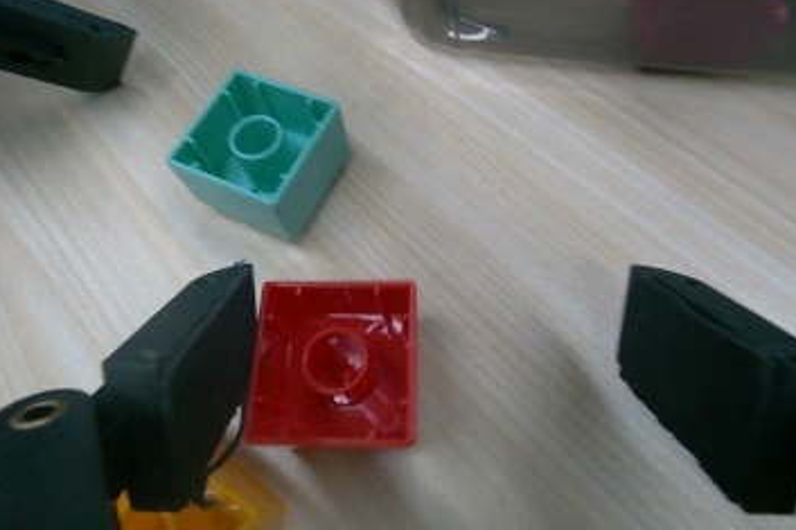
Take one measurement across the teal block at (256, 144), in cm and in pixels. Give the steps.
True size ≈ 3.7 cm
Edge pixels: (203, 112), (330, 189)
Apparent size = √((330 - 203)² + (189 - 112)²) = 149 px
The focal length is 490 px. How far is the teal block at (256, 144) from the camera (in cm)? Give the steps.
Depth = focal length × true size / apparent size = 490 × 3.7 / 149 = 12.2 cm
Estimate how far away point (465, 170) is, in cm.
13.7
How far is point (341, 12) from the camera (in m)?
0.167
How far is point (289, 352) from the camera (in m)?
0.102
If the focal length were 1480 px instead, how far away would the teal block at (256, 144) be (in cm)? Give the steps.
Depth = focal length × true size / apparent size = 1480 × 3.7 / 149 = 36.8 cm
